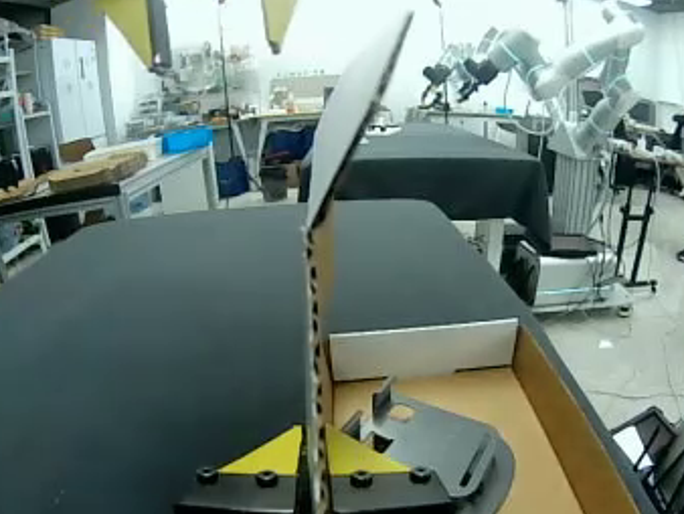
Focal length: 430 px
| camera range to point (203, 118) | 4406 mm |
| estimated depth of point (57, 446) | 233 mm |
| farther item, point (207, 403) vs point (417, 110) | Point (417, 110) |
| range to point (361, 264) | 511 mm |
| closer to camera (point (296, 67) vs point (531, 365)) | Point (531, 365) |
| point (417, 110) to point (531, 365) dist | 4024 mm |
